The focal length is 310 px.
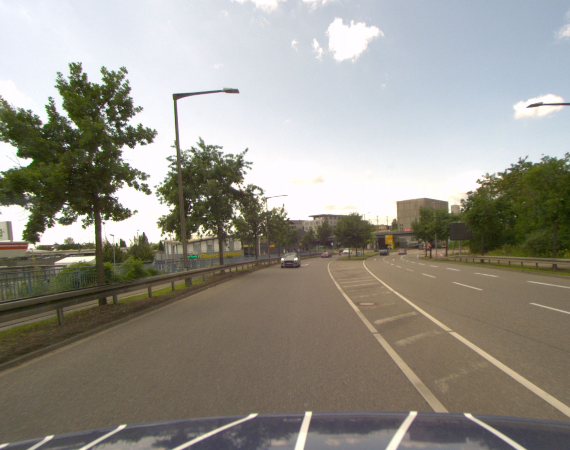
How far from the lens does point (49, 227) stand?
6847 mm

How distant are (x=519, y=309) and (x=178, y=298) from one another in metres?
10.8

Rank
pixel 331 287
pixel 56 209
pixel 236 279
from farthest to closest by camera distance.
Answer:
pixel 236 279 > pixel 331 287 > pixel 56 209

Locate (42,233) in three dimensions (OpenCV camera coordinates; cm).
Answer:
(-485, 21, 671)

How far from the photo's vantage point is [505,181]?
154 feet

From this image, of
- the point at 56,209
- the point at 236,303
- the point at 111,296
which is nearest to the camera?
the point at 56,209

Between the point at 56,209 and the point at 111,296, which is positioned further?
the point at 111,296

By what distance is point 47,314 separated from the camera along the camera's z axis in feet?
19.9

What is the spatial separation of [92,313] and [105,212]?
117 inches

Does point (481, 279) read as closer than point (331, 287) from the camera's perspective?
No

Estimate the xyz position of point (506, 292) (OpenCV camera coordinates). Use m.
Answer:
(8.32, 2.52, 10.73)

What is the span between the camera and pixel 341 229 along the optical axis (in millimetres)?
55776

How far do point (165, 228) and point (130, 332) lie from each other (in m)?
13.9

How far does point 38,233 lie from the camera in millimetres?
6644

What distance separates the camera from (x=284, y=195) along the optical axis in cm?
3920

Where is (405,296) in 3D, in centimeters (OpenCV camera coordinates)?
(448, 264, 1085)

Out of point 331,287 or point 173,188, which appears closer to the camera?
point 331,287

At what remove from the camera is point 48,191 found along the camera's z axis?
696cm

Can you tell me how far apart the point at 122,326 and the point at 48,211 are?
117 inches

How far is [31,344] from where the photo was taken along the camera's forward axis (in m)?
5.81

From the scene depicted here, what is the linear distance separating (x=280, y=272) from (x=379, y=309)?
16.9 m

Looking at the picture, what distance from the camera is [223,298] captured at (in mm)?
11843

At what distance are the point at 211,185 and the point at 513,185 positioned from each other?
49.4 m
